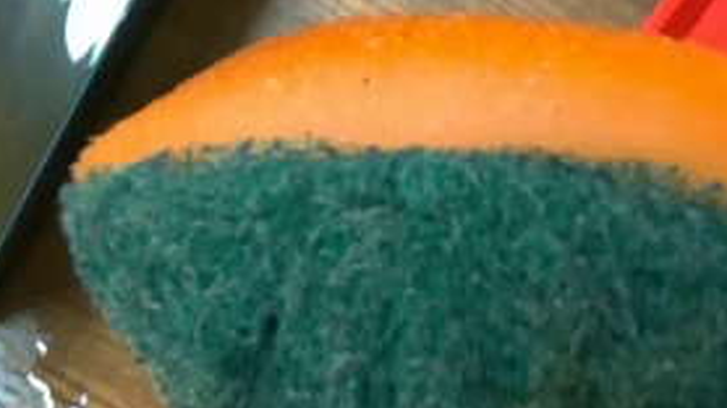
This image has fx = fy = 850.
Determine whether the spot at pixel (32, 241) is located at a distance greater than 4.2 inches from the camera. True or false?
True.

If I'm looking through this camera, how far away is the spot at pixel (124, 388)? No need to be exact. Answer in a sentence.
The spot at pixel (124, 388) sits about 9 inches away.

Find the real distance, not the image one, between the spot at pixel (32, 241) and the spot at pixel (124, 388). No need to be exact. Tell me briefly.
Around 2 inches, point to point.

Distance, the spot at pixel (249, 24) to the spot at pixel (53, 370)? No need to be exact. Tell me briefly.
Around 4 inches.

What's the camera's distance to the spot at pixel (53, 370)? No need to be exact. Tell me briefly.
Depth: 9 inches.

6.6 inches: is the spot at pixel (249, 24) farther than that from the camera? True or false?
True.

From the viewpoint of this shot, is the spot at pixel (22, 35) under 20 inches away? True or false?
True.

